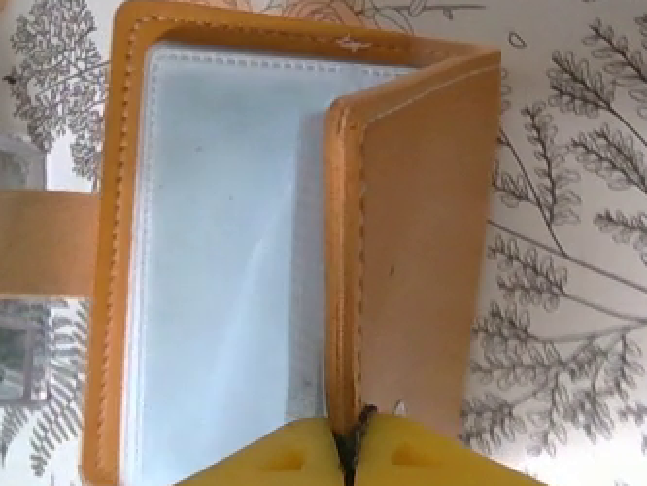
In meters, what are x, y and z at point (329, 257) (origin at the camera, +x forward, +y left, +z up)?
(0.091, -0.001, -0.002)

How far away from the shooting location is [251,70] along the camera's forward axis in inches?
4.99

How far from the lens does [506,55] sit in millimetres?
161

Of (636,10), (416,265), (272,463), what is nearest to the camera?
(272,463)

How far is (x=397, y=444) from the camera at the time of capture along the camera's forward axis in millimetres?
85

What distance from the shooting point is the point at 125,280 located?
0.131 m

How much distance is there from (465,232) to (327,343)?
0.068 m

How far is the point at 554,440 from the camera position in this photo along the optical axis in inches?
6.75

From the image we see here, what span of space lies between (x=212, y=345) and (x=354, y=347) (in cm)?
4.0

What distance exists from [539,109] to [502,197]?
2.1 centimetres

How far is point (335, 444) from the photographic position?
0.086 m

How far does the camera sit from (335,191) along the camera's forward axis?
0.089 metres

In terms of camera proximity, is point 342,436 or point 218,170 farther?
point 218,170

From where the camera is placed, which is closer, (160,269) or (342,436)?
(342,436)

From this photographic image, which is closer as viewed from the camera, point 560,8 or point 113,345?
point 113,345

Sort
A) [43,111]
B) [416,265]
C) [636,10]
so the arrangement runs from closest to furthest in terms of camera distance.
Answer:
1. [416,265]
2. [636,10]
3. [43,111]

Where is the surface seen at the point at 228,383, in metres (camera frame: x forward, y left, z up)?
(0.124, 0.015, -0.022)

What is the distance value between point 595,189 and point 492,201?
0.023m

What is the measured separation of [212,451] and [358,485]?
55mm

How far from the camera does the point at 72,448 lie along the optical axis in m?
0.278

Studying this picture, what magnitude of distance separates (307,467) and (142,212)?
0.204 feet

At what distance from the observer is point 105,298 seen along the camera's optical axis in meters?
0.134

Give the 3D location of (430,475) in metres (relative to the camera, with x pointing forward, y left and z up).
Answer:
(0.078, -0.011, -0.023)
